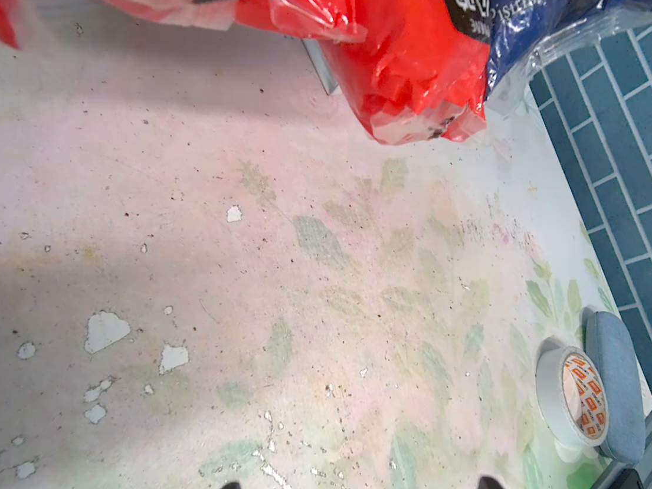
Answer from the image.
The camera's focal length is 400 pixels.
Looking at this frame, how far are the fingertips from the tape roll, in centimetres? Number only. 38.4
